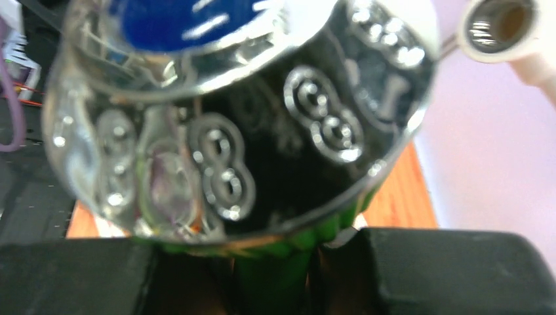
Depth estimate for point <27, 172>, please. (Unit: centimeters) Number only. 32.8
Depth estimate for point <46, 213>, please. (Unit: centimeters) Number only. 32.1
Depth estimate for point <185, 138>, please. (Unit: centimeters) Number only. 5.6
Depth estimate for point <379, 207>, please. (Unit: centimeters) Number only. 58.6
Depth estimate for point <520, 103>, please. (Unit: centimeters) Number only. 57.3
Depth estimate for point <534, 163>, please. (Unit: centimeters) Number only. 53.6
